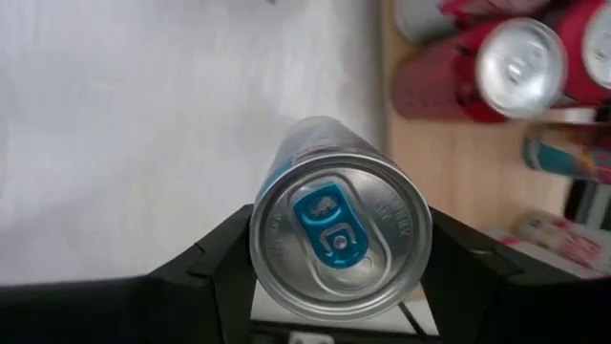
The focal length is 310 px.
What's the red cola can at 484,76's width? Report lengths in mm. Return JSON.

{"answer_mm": 58}

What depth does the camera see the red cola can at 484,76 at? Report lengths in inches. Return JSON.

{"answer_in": 7.0}

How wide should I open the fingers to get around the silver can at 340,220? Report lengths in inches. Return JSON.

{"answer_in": 2.2}

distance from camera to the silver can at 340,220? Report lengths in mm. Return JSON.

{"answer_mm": 93}

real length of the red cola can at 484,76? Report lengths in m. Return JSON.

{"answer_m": 0.125}

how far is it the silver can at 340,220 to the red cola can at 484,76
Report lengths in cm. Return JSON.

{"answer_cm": 14.3}

